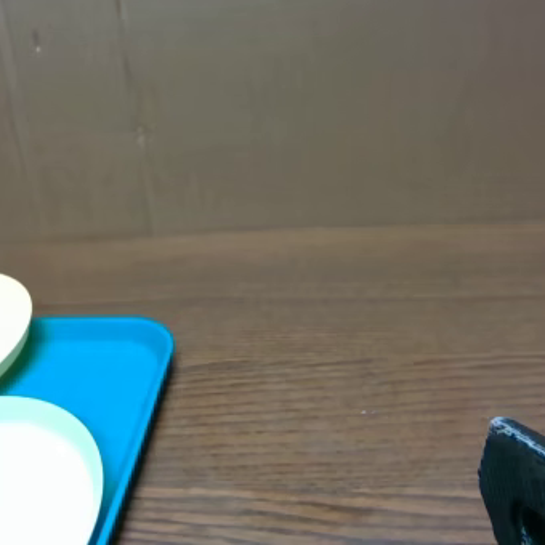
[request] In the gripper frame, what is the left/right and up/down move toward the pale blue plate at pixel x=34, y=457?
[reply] Left by 0.124 meters; down by 0.181 meters
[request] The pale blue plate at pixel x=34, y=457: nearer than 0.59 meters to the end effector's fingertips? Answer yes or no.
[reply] Yes
